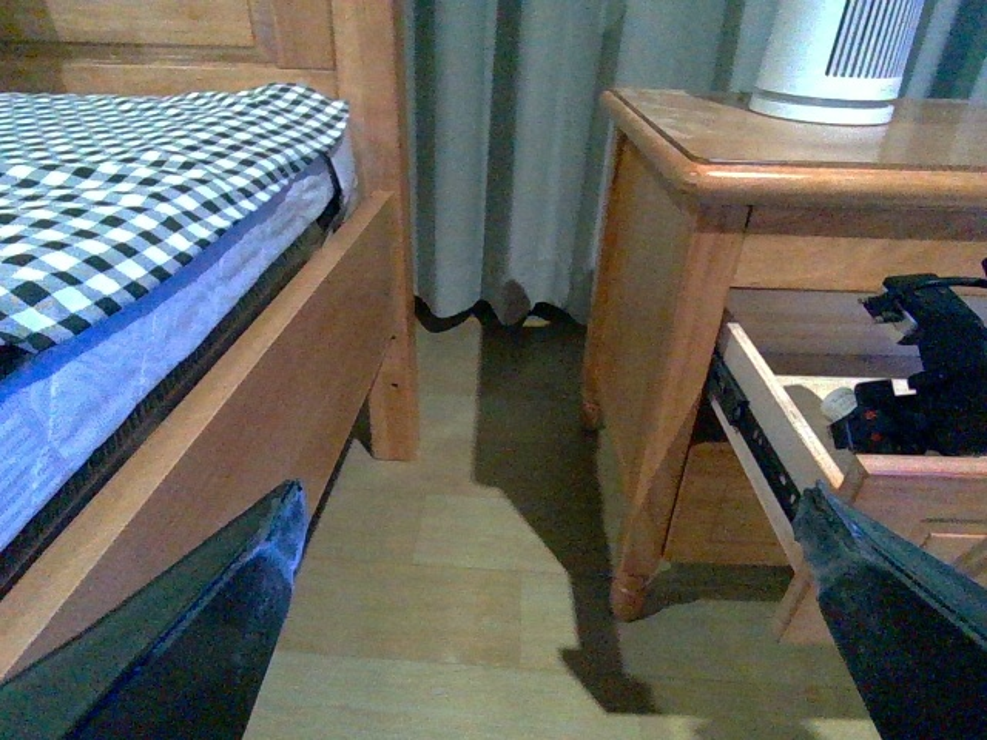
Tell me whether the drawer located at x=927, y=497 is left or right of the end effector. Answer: Right
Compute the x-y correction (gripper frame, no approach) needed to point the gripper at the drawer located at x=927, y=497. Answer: Right: 19 cm, then down: 12 cm
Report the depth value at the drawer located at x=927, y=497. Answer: 28 cm
